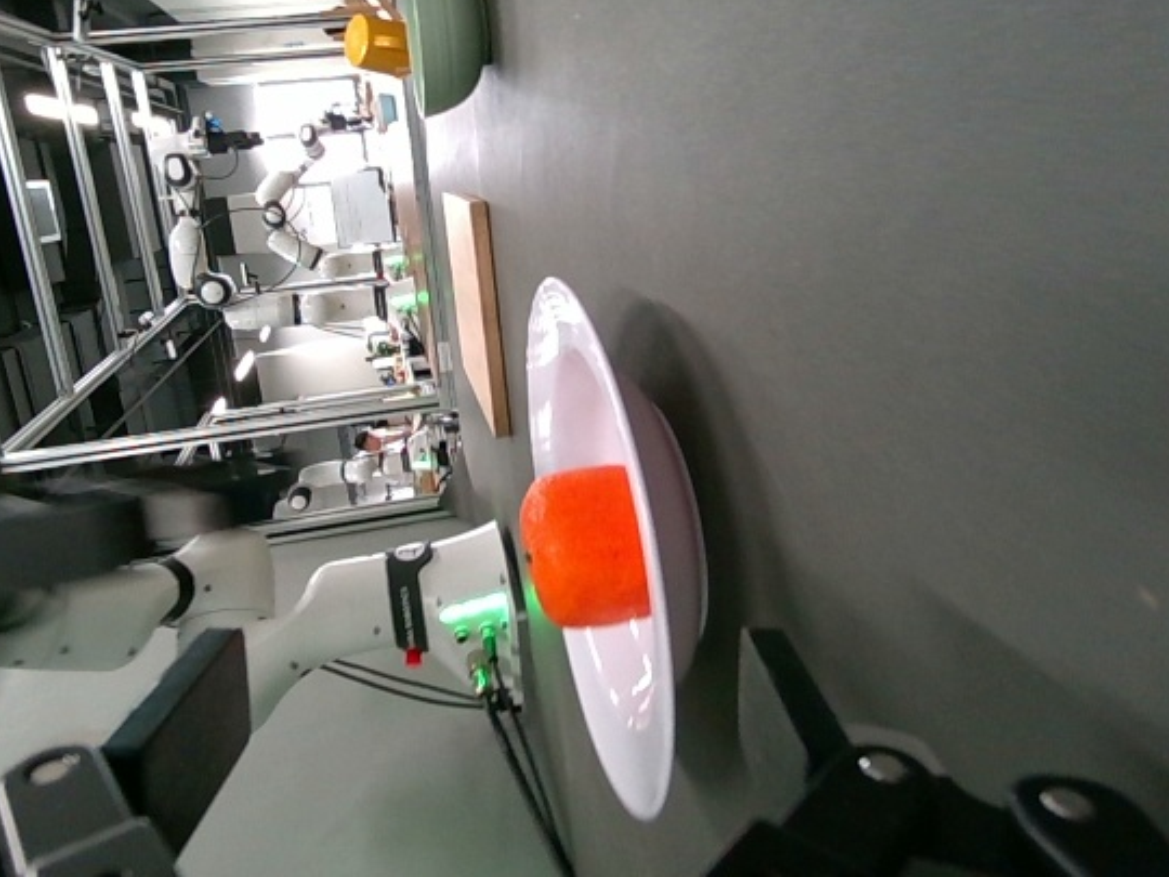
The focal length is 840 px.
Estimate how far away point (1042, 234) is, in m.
0.13
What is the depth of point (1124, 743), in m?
0.13
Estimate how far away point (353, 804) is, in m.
0.94
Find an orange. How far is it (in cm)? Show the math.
Location: (587, 548)
Edges: (569, 471), (598, 627)
Size in pixels = √((598 - 569)² + (627 - 471)²) = 159 px
Real size ≈ 6.3 cm
Depth = focal length × real size / size in pixels = 840 × 6.3 / 159 = 33.3 cm
